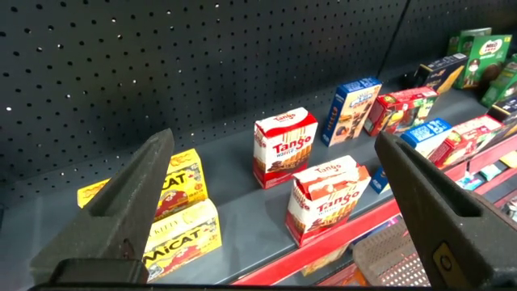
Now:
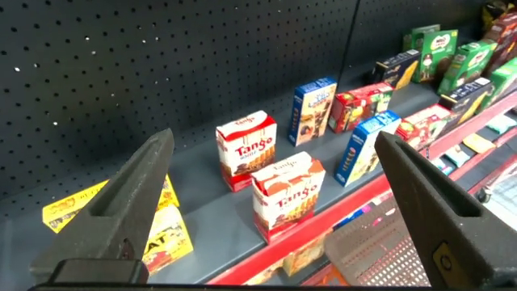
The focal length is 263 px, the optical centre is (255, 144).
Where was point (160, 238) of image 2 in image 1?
[194, 232]
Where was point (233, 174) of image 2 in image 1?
[267, 171]
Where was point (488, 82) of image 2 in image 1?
out of view
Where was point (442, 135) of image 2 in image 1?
[486, 148]
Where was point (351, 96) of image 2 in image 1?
[393, 99]
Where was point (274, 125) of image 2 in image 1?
[315, 124]
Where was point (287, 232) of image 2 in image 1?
[320, 236]
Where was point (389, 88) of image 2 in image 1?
[434, 93]
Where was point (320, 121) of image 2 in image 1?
[357, 123]
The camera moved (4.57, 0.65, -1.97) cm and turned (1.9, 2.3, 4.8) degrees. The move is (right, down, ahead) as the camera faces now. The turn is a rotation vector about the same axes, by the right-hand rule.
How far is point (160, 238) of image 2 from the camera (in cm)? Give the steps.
In image 1: (194, 232)
Lens distortion: small
Corrected for the turn = (194, 232) rotated by (-1.9, -2.3, -4.8) degrees = (190, 248)
Parallax in x = 190 − 160 = 30 px
Pixels from centre = 190 − 255 = -65 px
Depth = (focal length × move right − pixels from centre × move ahead) ÷ parallax = (263 × 4.57 − (-65) × (-1.97)) ÷ 30 = (1201.91 − 128.05) ÷ 30 = 1073.86 ÷ 30 = 35.8 cm
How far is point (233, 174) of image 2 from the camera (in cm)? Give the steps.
In image 1: (267, 171)
Lens distortion: small
Corrected for the turn = (267, 171) rotated by (-1.9, -2.3, -4.8) degrees = (259, 179)
Parallax in x = 259 − 233 = 26 px
Pixels from centre = 259 − 255 = 4 px
Depth = (focal length × move right − pixels from centre × move ahead) ÷ parallax = (263 × 4.57 − 4 × (-1.97)) ÷ 26 = (1201.91 − (-7.88)) ÷ 26 = 1209.79 ÷ 26 = 46.5 cm
